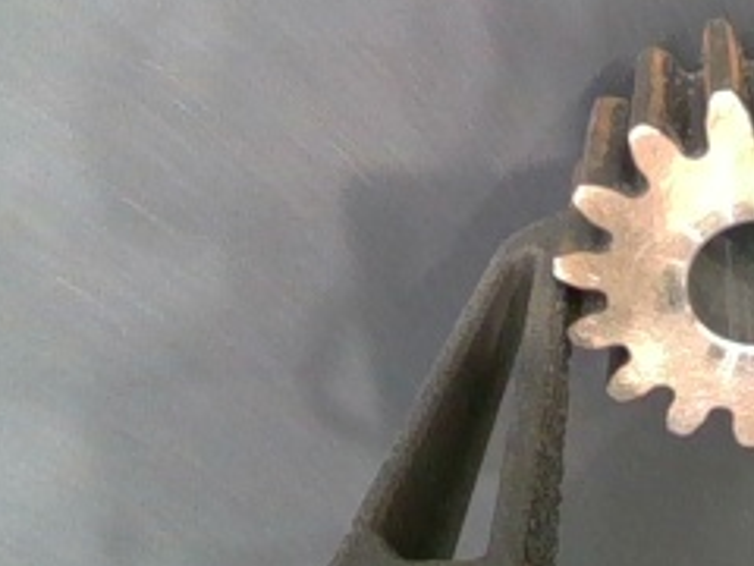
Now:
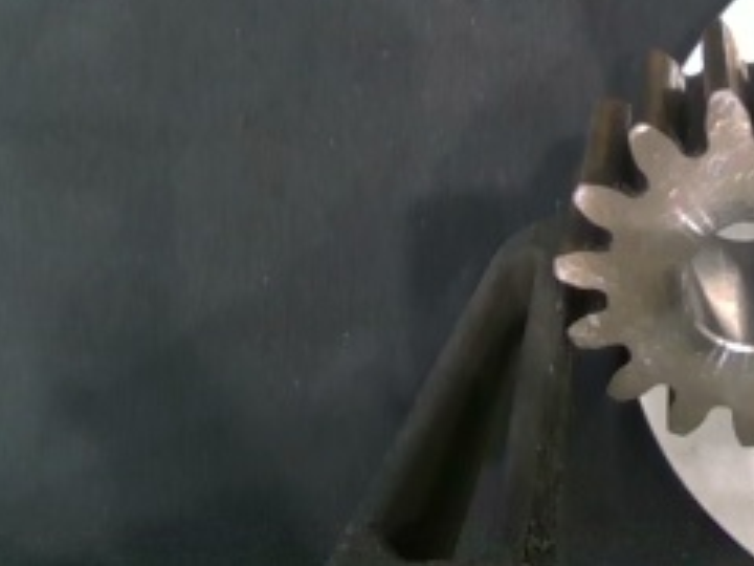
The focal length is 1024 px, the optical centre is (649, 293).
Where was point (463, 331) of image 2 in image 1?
on the gripper
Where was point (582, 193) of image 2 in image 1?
on the gripper
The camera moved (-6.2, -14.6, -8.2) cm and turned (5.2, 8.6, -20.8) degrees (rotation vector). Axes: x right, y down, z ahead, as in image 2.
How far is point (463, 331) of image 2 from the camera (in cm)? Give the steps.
In image 1: it moves with the camera, so can't triangulate
Depth by eye ≈ 9.9 cm
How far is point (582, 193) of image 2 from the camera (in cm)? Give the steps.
In image 1: it moves with the camera, so can't triangulate
Depth by eye ≈ 10.2 cm
